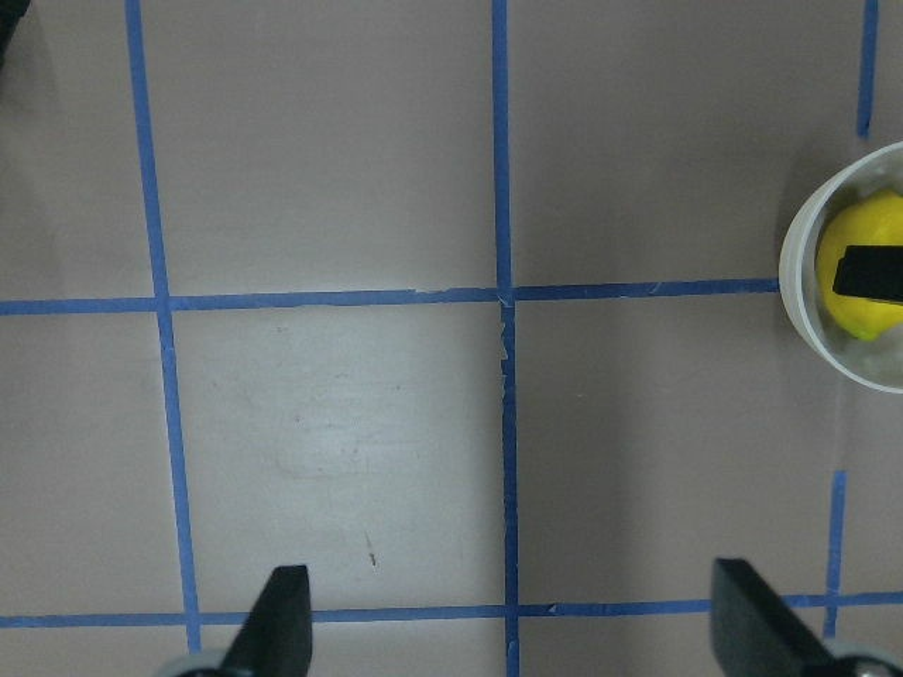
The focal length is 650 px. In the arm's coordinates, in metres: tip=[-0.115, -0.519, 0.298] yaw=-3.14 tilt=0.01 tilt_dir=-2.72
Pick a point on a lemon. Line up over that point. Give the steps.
Lemon: pixel (872, 222)
Where the gripper would land: (472, 375)
Gap right in the picture ≈ 0.244 m
Gap up in the picture ≈ 0.099 m
Picture right, in the arm's axes = (cos(yaw), sin(yaw)) = (cos(-3.14), sin(-3.14)) = (-1.000, -0.002)
Picture up, in the arm's axes = (-sin(yaw), cos(yaw)) = (0.002, -1.000)
Move = gap right × picture right + gap up × picture up = 0.244 × (-1.000, -0.002) + 0.099 × (0.002, -1.000) = (-0.244, -0.099) m
Target = tip + move = (-0.115, -0.519) + (-0.244, -0.099) = (-0.359, -0.618) m
Length of the move = √((-0.244)² + (-0.099)²) = 0.263 m
Lined up to begin with (within 0.02 m)? 0.263 ≥ 0.02, so no
